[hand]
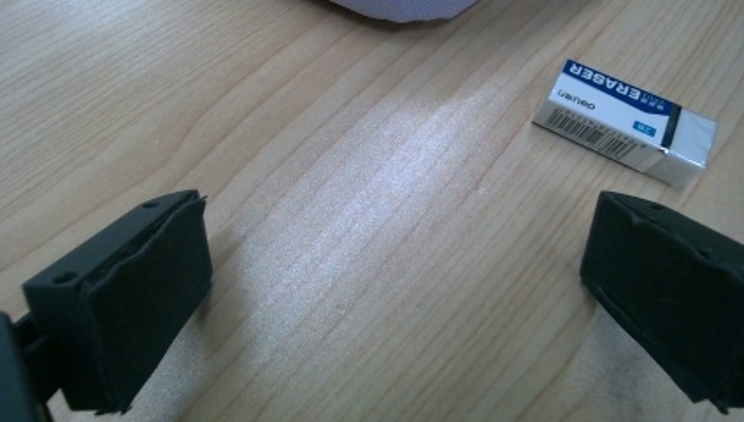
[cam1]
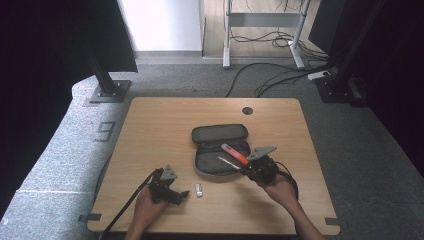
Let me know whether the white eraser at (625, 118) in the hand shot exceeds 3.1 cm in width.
Nope
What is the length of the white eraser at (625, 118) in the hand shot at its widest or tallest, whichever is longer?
4.3 cm
